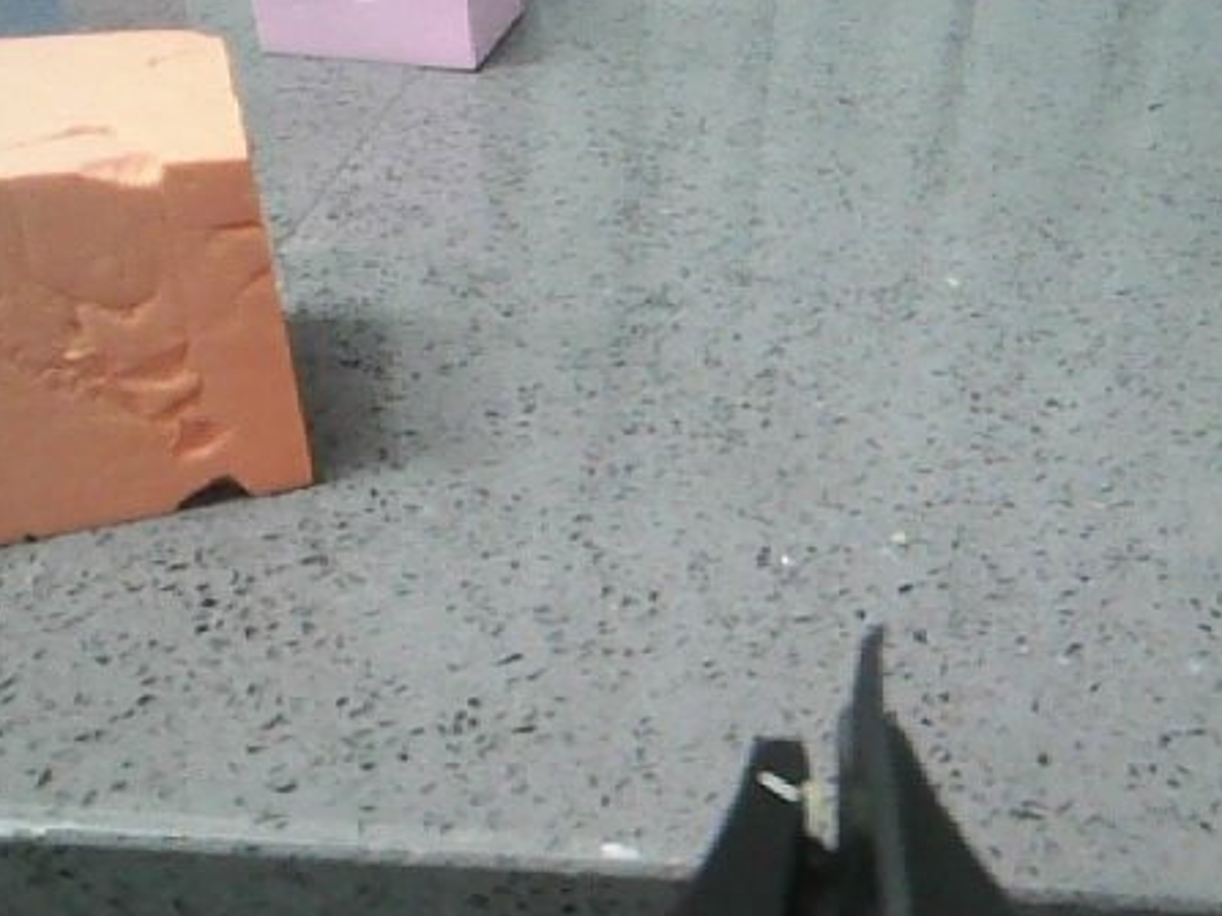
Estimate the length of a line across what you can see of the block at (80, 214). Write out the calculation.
Physical size: about 8.1 cm
Edge pixels: (52, 36), (128, 516)
Size in the image = sqrt((128 - 52)^2 + (516 - 36)^2) = 486 px
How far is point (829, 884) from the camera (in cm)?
10.0
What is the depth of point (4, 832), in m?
0.170
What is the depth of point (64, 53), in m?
0.222
